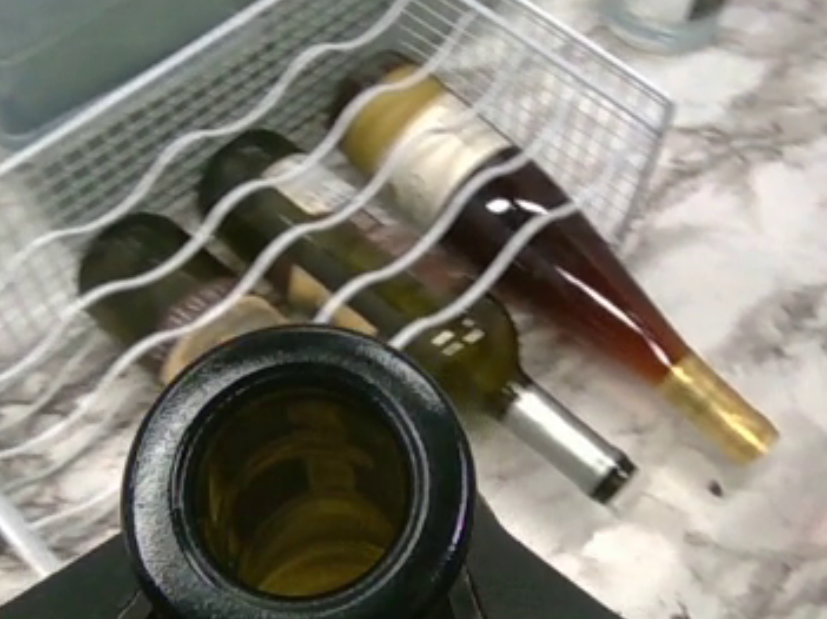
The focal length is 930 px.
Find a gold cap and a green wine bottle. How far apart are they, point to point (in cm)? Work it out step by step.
Gold cap: at (700, 394), depth ~ 49.6 cm
Green wine bottle: at (470, 351), depth ~ 48.5 cm
Difference across the image ~ 12.8 cm
Depth difference = 49.6 - 48.5 = 1.1 cm
Straight-line distance = sqrt(difference across the image**2 + depth difference**2) = sqrt(12.8**2 + 1.1**2) = 12.8 cm
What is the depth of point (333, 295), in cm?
48.3
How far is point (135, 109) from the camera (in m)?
0.471
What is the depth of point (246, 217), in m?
0.510
